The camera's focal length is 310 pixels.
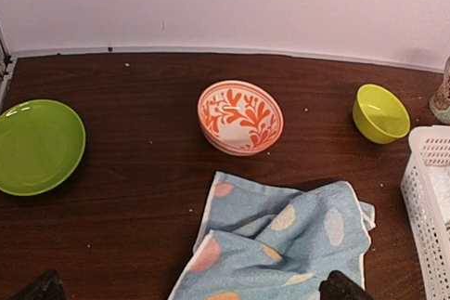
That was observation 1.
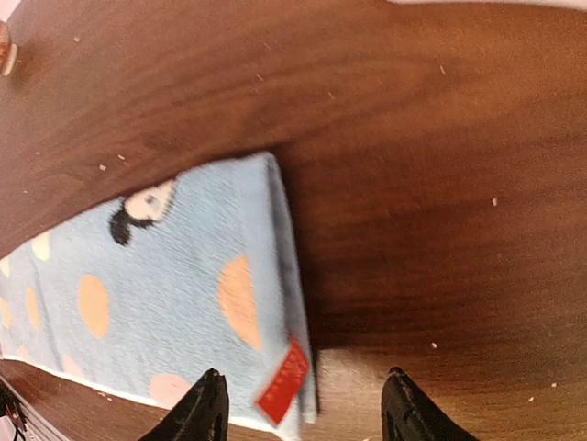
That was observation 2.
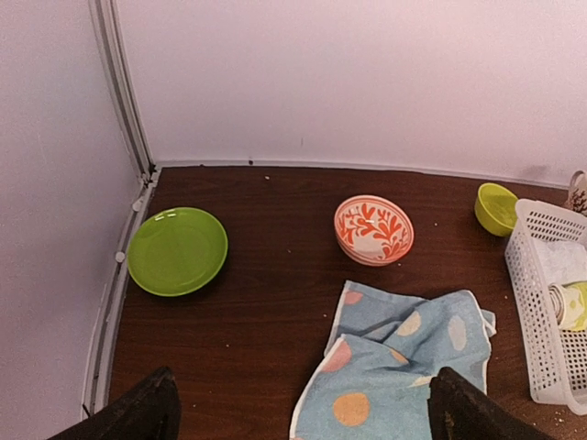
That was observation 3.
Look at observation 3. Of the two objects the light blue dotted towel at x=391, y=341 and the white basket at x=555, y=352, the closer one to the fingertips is the light blue dotted towel.
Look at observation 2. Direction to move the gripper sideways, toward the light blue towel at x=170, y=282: left.
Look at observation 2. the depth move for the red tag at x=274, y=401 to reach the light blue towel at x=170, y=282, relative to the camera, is farther
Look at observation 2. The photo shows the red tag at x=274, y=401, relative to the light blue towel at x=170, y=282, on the right.
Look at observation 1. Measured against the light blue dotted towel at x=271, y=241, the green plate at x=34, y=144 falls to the left in the image.
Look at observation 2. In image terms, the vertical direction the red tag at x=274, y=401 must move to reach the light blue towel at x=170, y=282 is up.
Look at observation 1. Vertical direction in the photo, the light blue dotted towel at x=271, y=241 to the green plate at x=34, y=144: up.
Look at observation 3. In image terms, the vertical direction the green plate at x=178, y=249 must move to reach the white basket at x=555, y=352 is down.
